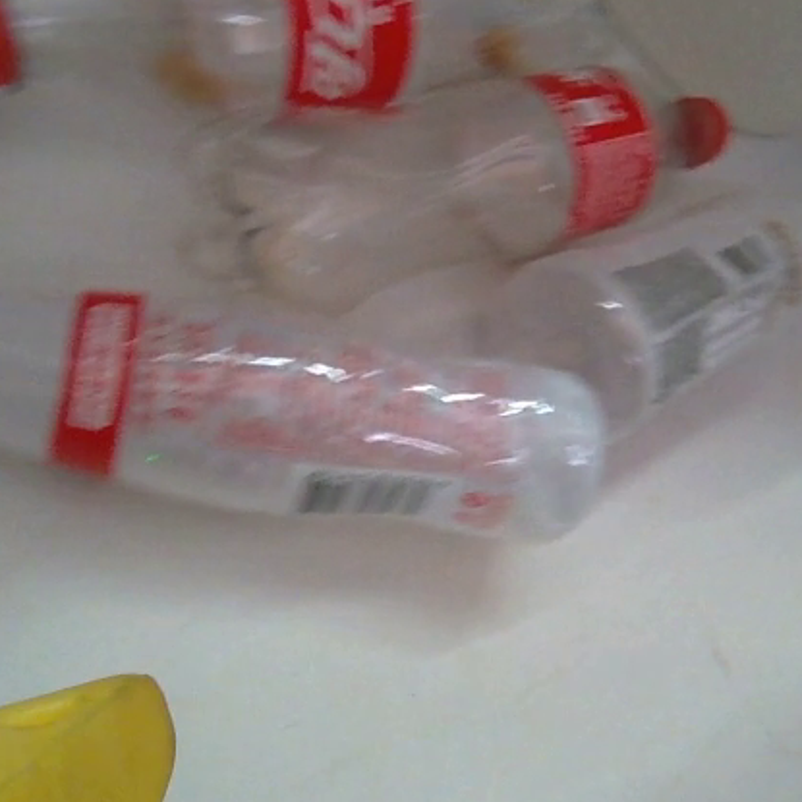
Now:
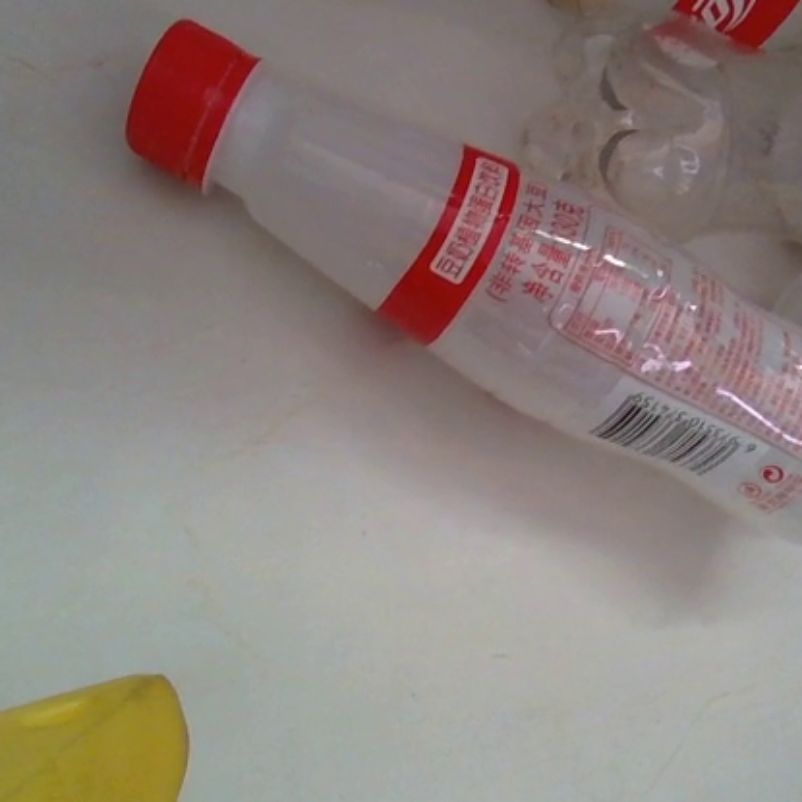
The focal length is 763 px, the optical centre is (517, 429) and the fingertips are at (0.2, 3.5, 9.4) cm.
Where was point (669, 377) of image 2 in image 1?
[340, 449]
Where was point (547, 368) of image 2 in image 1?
[227, 471]
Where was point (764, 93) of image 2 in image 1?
[398, 148]
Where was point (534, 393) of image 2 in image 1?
[231, 492]
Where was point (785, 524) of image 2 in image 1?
[514, 533]
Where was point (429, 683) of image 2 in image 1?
[223, 773]
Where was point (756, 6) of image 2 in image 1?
[375, 68]
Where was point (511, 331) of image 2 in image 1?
[176, 452]
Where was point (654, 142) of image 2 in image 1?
[279, 234]
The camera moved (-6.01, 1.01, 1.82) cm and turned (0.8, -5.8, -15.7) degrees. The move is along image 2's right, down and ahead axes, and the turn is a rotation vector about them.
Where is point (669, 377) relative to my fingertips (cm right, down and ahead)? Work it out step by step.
Same point in image 1: (340, 449)
Lens distortion: small
With the camera's turn undone = (340, 449) rotated by (-0.8, 5.8, 15.7) degrees = (419, 422)
Shift in x = 419 - 669 = -250 px
Pixels from centre = 419 - 517 = -98 px
Depth = (focal length * move right - pixels from centre * move ahead) / shift = (763 * (-6.01) - (-98) * 1.82) / (-250) = (-4585.63 - (-178.36)) / (-250) = -4407.27 / (-250) = 17.6 cm
Right of the camera = (x - centre x) * depth / focal length = (669 - 517) * 17.6 / 763 = 3.5 cm
Down from the camera = (y - centre y) * depth / focal length = (377 - 429) * 17.6 / 763 = -1.2 cm
Offset = (right, down, depth) - fingertips = (3.5, -1.2, 17.6) - (0.2, 3.5, 9.4) = (3.3, -4.7, 8.2) cm
Between the fingers? no
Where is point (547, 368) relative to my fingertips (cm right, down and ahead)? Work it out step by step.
Same point in image 1: (227, 471)
Lens distortion: small
With the camera's turn undone = (227, 471) rotated by (-0.8, 5.8, 15.7) degrees = (310, 413)
Shift in x = 310 - 547 = -237 px
Pixels from centre = 310 - 517 = -207 px
Depth = (focal length * move right - pixels from centre * move ahead) / shift = (763 * (-6.01) - (-207) * 1.82) / (-237) = (-4585.63 - (-376.74)) / (-237) = -4208.89 / (-237) = 17.8 cm
Right of the camera = (x - centre x) * depth / focal length = (547 - 517) * 17.8 / 763 = 0.7 cm
Down from the camera = (y - centre y) * depth / focal length = (368 - 429) * 17.8 / 763 = -1.4 cm
Offset = (right, down, depth) - fingertips = (0.7, -1.4, 17.8) - (0.2, 3.5, 9.4) = (0.5, -4.9, 8.4) cm
Between the fingers? no
